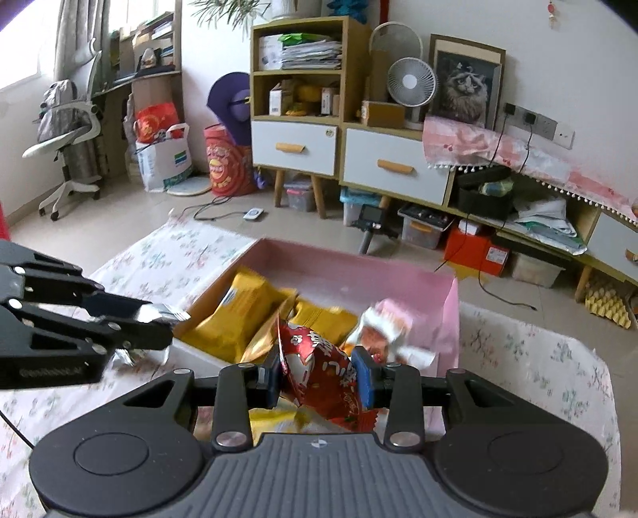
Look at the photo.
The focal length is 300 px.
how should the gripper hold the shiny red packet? gently, without crushing it
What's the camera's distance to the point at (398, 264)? About 13.3 in
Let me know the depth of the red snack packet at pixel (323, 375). About 4.7 in
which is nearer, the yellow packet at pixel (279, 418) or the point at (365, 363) The point at (365, 363)
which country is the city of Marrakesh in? Marrakesh is in Morocco.
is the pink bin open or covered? open, no lid on
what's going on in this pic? A black two-jaw gripper is at a shiny red packet over a pink bin of wrapped packets on a floral tablecloth, with another gripper at the left and cabinets and fans behind.
